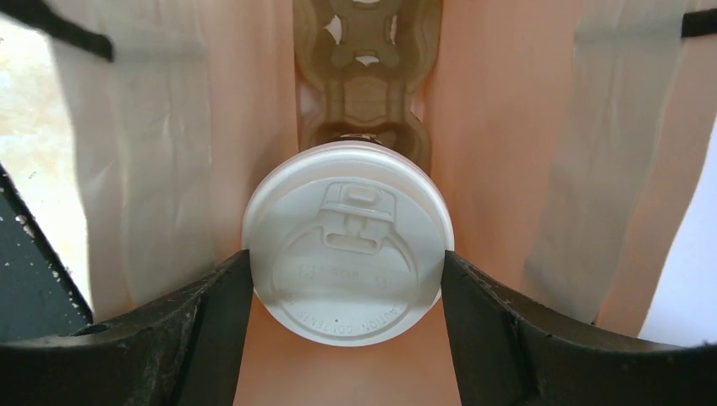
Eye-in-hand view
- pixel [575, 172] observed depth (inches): 4.2
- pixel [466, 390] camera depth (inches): 4.4
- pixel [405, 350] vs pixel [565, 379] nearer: pixel [565, 379]
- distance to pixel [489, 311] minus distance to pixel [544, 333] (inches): 0.9
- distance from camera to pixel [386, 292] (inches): 5.7
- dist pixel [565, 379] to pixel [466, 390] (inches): 2.3
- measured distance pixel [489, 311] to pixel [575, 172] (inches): 1.9
